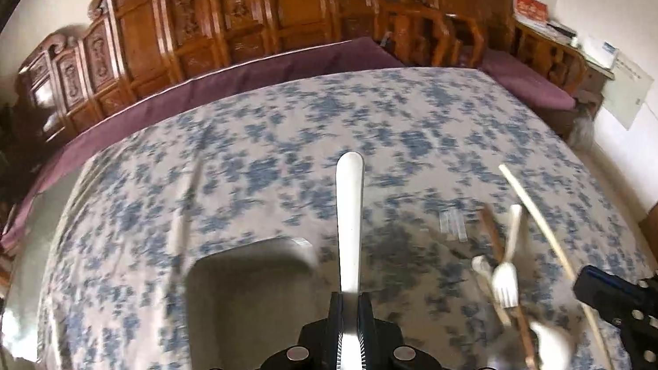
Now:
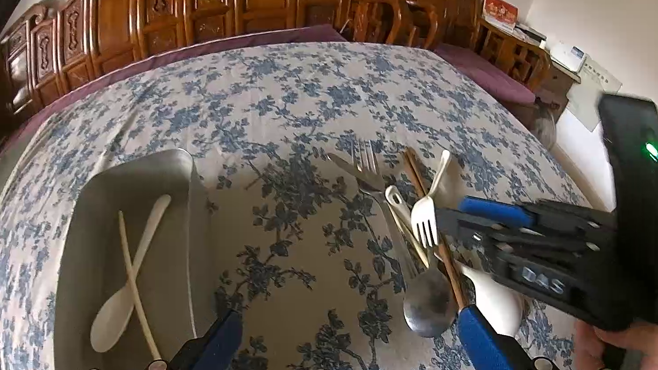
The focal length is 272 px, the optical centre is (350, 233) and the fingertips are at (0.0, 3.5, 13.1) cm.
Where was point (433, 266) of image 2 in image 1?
[510, 324]
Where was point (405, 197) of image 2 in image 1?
[487, 260]
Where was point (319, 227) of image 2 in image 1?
[422, 297]
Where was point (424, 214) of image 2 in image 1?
[504, 278]
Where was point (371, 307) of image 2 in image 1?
[468, 361]
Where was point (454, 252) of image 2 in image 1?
[524, 307]
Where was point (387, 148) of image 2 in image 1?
[466, 207]
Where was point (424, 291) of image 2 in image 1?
[502, 344]
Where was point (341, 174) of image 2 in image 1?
[433, 241]
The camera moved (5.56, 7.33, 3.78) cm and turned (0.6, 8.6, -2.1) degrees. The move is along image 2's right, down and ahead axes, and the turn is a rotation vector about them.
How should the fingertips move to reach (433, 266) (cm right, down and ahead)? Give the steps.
In image 1: (510, 324)
Lens distortion: too large to triangulate
Depth ≈ 21.5 cm
Right of the camera ≈ 6.8 cm
Down from the camera ≈ 2.7 cm
From the fingertips = (right, down, depth) − fingertips = (6.8, 2.7, 21.5) − (0.0, 3.5, 13.1) = (6.8, -0.8, 8.4) cm
Between the fingers? no
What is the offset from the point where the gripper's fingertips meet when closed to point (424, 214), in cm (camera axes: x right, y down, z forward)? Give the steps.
In image 1: (504, 278)
Lens distortion: too large to triangulate
Depth ≈ 22.7 cm
Right of the camera ≈ 6.3 cm
Down from the camera ≈ -1.7 cm
From the fingertips = (right, down, depth) − fingertips = (6.3, -1.7, 22.7) − (0.0, 3.5, 13.1) = (6.3, -5.2, 9.6) cm
Between the fingers? no
